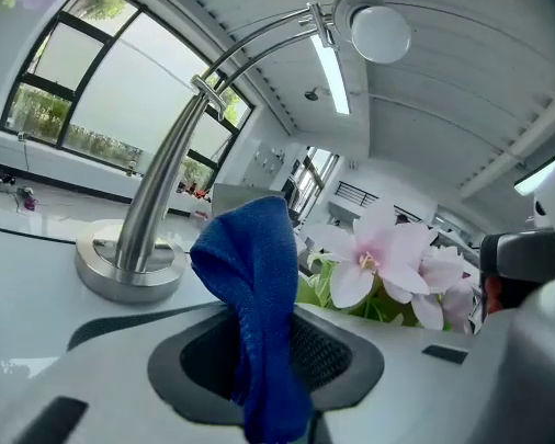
**Let me know the depth of the cloth at pixel (256,296). (Unit: centimetres) Just the number.**
8.2

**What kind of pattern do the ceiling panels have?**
Long parallel ridges or seams

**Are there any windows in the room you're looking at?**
Yes, with dark frames.

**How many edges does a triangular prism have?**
A triangular prism has nine edges.

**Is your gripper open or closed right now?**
It looks closed, pinching the blue fabric.

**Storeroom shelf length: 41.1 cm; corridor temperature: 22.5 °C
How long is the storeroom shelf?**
41.1 cm

